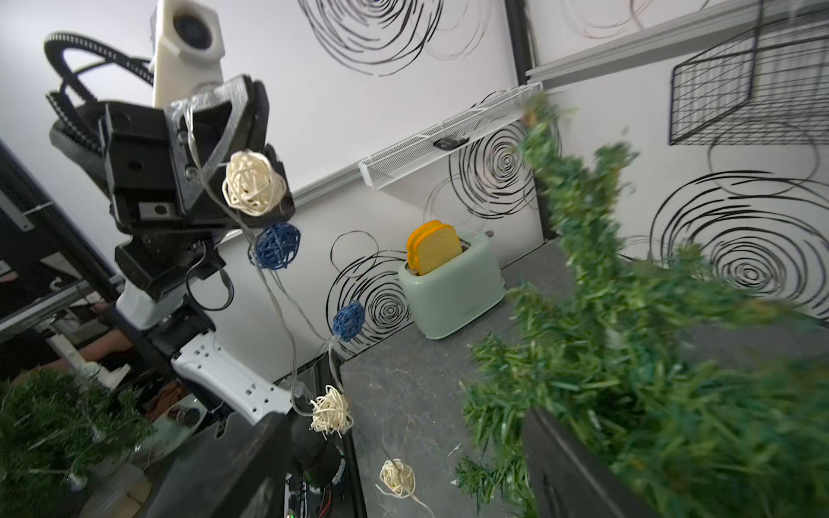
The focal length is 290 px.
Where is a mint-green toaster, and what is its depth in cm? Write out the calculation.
Location: (450, 295)
Opposite edges: (410, 308), (496, 257)
Span in the image = √((496 - 410)² + (308 - 257)²) = 100 px
Real span ≈ 22.1 cm
Depth = focal length × real span / span in the image = 290 × 22.1 / 100 = 64.1 cm
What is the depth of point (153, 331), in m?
0.43
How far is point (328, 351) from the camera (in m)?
0.77
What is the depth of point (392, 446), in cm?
50.7
